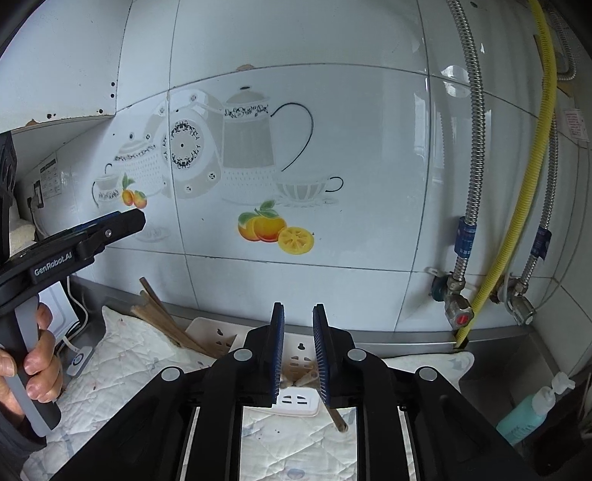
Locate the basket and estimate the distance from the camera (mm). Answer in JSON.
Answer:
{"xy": [216, 332], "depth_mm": 321}

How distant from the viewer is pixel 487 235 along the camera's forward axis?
0.790 feet

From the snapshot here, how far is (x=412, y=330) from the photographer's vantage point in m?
0.319

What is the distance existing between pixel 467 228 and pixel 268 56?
0.978 feet

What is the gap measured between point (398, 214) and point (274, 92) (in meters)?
0.202

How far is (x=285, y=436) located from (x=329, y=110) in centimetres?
43.7

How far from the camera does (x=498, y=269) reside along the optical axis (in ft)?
0.756

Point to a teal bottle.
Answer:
(530, 408)

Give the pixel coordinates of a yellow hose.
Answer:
(526, 206)

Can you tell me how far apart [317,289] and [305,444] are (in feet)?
0.789

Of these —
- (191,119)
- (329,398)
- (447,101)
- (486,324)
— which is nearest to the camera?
(329,398)

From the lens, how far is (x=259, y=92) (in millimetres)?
233

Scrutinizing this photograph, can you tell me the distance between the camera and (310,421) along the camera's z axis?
0.286 m

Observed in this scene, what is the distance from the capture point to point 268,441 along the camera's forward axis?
0.251m

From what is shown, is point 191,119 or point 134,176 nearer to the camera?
point 191,119

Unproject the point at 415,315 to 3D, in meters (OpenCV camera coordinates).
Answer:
(0.179, 0.111, 0.309)

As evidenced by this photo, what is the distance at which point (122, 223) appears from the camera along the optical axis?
0.143 metres

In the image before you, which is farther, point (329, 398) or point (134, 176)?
point (134, 176)

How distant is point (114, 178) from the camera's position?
309mm

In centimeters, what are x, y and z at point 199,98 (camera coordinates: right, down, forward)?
(-12.2, -18.3, 24.3)

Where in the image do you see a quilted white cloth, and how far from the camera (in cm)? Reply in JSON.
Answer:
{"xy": [124, 366], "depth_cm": 34.0}
